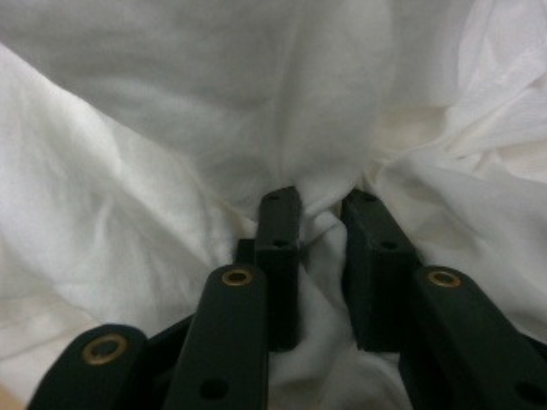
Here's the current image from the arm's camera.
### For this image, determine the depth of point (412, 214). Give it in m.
It's about 0.127 m away.

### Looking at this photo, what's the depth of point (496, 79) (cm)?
It's 14.2 cm away.

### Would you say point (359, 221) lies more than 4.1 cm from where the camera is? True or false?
true

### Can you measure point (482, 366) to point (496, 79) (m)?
Approximately 0.130 m.

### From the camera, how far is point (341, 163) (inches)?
4.4 in, roughly.

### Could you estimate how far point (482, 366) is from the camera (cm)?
Somewhere near 5.1 cm.

